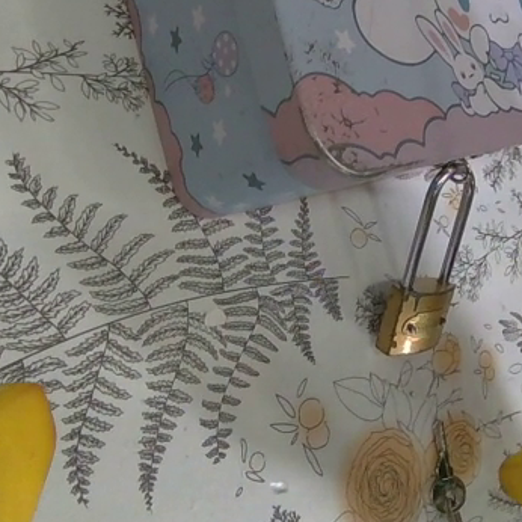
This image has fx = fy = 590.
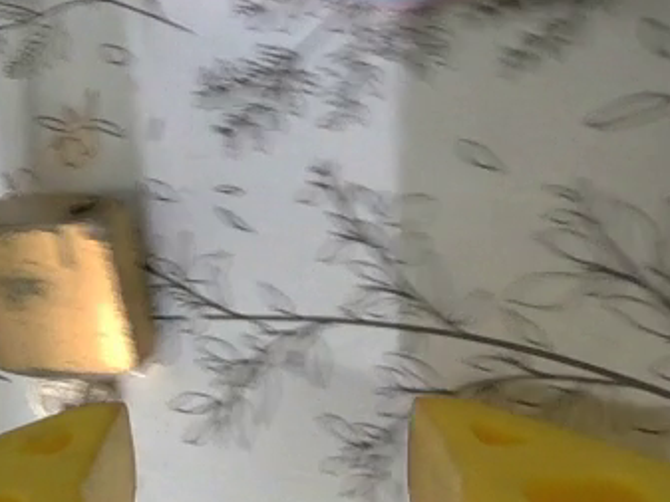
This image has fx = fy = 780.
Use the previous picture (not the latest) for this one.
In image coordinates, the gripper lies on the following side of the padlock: left.
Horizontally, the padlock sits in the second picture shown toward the left.
